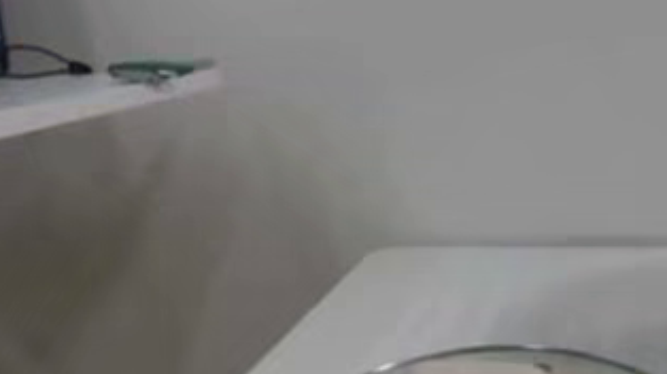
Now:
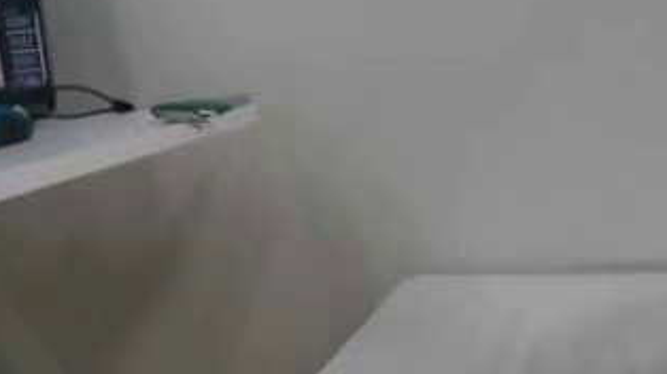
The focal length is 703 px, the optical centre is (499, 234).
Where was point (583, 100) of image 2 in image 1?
[553, 72]
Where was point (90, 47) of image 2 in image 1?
[46, 7]
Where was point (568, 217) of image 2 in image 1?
[537, 190]
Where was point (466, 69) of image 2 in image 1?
[436, 37]
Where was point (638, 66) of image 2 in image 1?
[609, 38]
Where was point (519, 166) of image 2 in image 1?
[488, 138]
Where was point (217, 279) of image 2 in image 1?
[179, 249]
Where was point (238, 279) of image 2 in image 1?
[201, 249]
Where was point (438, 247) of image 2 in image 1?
[406, 219]
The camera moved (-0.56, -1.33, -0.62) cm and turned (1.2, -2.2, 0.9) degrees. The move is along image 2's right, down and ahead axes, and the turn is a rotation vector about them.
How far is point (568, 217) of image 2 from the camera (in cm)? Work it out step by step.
Same point in image 1: (537, 190)
Lens distortion: small
Corrected for the turn = (537, 190) rotated by (-1.2, 2.2, -0.9) degrees = (564, 204)
Disparity in y = 204 - 217 = -13 px
Pixels from centre = 204 - 234 = -30 px
Depth = (focal length * move down - pixels from centre * move ahead) / disparity = (703 * (-1.33) - (-30) * (-0.62)) / (-13) = (-934.99 - 18.6) / (-13) = -953.59 / (-13) = 73.4 cm
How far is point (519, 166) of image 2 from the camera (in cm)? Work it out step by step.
Same point in image 1: (488, 138)
Lens distortion: small
Corrected for the turn = (488, 138) rotated by (-1.2, 2.2, -0.9) degrees = (514, 153)
Disparity in y = 153 - 166 = -13 px
Pixels from centre = 153 - 234 = -81 px
Depth = (focal length * move down - pixels from centre * move ahead) / disparity = (703 * (-1.33) - (-81) * (-0.62)) / (-13) = (-934.99 - 50.22) / (-13) = -985.21 / (-13) = 75.8 cm
